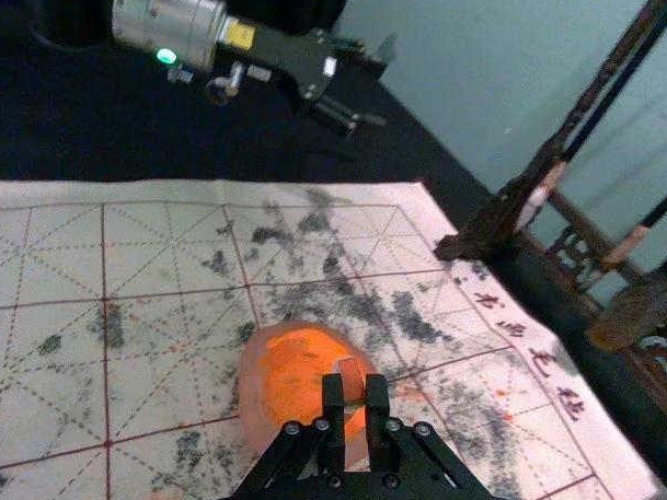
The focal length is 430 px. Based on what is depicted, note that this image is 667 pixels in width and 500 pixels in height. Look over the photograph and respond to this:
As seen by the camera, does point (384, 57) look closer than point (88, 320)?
No

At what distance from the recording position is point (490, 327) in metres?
0.37

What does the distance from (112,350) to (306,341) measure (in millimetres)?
121

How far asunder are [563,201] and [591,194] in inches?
5.19

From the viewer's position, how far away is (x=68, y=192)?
1.156 feet

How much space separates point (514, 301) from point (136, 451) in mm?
335

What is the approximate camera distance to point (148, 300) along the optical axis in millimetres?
299

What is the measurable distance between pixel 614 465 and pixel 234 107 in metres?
0.52

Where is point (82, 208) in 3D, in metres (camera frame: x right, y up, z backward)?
(-0.201, 0.033, -0.344)

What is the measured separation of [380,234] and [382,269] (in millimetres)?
51

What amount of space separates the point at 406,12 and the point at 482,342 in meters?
0.60

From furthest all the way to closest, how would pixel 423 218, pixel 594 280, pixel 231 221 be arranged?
pixel 423 218, pixel 231 221, pixel 594 280

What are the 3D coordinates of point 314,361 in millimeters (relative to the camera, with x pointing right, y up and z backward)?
(-12, -74, -285)

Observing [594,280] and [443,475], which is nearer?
[443,475]

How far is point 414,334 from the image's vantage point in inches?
13.59

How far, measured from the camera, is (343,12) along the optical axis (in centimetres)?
90.4

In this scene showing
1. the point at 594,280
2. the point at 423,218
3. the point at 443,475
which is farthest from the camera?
the point at 423,218

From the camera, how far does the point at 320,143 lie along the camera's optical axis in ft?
1.76

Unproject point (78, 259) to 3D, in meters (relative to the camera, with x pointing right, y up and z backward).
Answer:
(-0.182, -0.007, -0.306)

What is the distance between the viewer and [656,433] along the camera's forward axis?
332 millimetres

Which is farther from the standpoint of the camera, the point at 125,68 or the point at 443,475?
the point at 125,68

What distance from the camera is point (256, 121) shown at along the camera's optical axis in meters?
0.53

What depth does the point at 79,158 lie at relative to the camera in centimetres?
38.7
